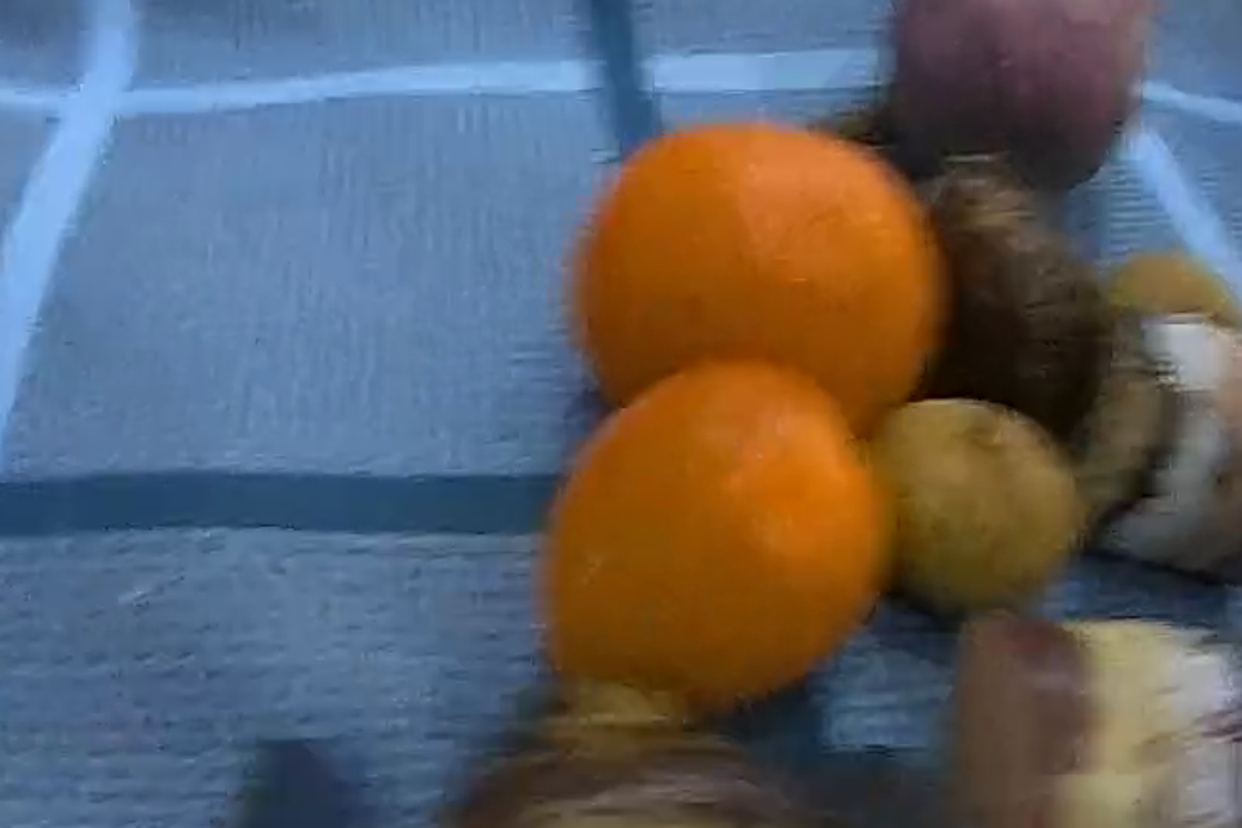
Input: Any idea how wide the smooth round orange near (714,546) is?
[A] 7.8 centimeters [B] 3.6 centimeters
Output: B
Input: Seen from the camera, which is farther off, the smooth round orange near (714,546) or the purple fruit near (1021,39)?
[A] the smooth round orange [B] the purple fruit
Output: B
